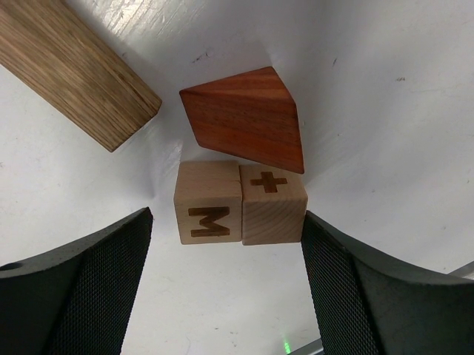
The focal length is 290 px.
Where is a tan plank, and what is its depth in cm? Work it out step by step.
Location: (49, 48)
Edge pixels: (40, 95), (98, 37)
Span in pixels = √((98 − 40)² + (95 − 37)²) = 82 px
True span ≈ 3.1 cm
Depth = focal length × true span / span in pixels = 290 × 3.1 / 82 = 11.0 cm
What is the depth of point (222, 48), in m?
0.117
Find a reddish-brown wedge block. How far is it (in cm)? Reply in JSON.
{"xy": [242, 115], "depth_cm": 10.8}
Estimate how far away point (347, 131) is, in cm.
14.3
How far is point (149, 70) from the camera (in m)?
0.121
